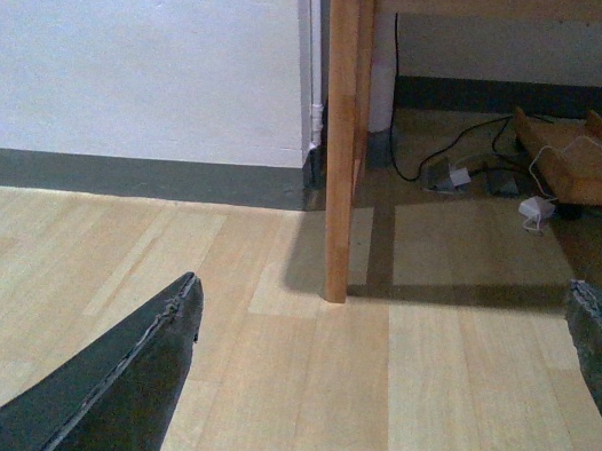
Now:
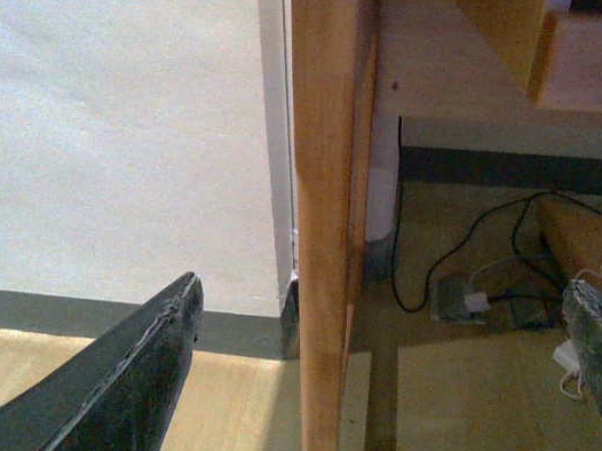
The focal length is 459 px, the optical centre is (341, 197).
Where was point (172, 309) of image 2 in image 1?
on the gripper
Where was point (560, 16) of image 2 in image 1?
moved
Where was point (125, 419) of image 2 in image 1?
on the gripper
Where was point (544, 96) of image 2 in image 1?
moved
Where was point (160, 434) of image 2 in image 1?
on the gripper
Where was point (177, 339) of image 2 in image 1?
on the gripper
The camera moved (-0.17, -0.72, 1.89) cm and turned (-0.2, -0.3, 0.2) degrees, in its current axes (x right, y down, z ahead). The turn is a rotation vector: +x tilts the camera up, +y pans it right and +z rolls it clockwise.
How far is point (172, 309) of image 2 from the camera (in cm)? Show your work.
In image 1: it moves with the camera, so can't triangulate
Depth by eye: about 8.6 cm
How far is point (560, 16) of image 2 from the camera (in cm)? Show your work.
In image 1: it moved, so can't triangulate
Depth by eye: about 23.3 cm
